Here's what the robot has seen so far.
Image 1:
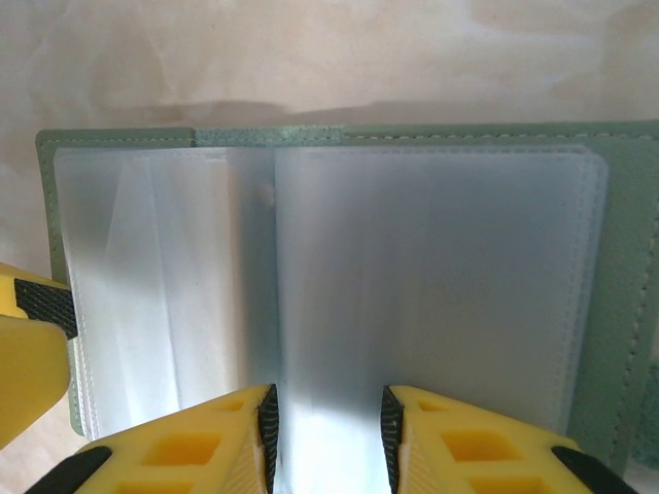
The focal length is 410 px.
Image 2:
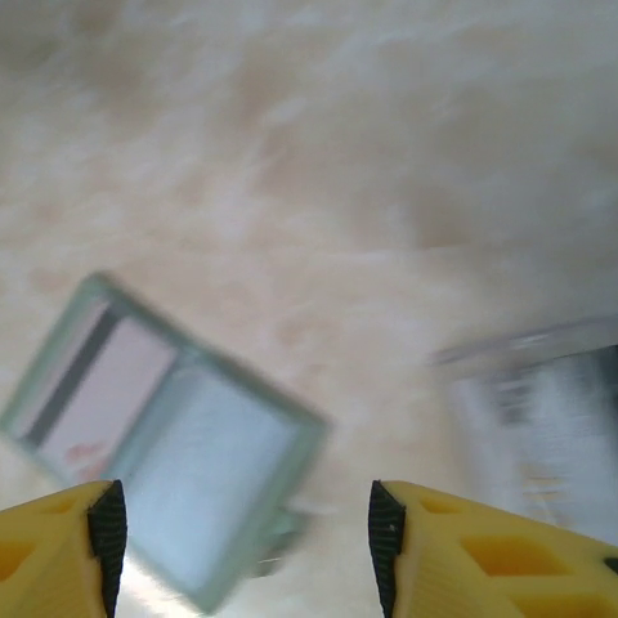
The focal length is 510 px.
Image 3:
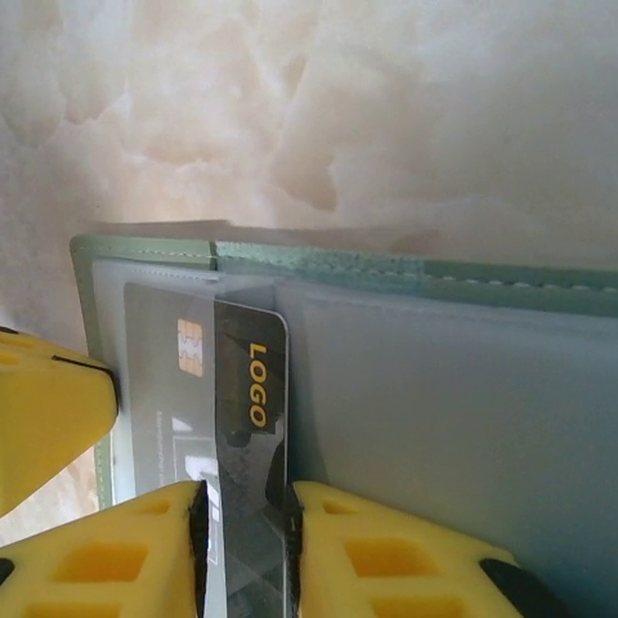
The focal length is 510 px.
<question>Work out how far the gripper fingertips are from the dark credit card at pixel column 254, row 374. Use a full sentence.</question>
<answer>From the fingertips, the distance to the dark credit card at pixel column 254, row 374 comes to 2.4cm.</answer>
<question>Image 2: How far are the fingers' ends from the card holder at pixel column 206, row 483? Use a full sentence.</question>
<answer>The card holder at pixel column 206, row 483 sits 15.7cm from the gripper's fingertips.</answer>
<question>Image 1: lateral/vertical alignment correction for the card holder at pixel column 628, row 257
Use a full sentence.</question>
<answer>The gripper is lined up with the card holder at pixel column 628, row 257 once it moves 5.3cm to the right and 4.0cm up.</answer>
